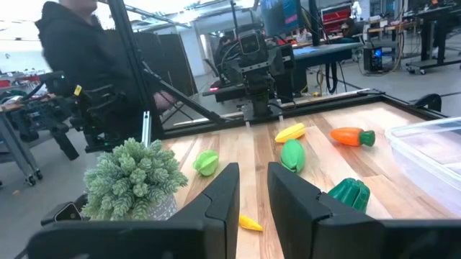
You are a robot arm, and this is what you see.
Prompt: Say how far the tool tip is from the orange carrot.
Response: About 44.3 centimetres straight-line.

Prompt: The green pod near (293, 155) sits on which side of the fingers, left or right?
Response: I'm going with right.

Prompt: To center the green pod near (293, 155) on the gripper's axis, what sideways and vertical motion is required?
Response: You'd move 10.6 centimetres right and 14.2 centimetres down.

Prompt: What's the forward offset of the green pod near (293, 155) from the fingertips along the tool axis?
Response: The green pod near (293, 155): 30.4 centimetres.

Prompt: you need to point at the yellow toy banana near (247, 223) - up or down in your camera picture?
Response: Move the hand down.

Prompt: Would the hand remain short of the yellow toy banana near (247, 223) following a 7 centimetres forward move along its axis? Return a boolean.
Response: True

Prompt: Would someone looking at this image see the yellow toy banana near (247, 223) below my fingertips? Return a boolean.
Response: True.

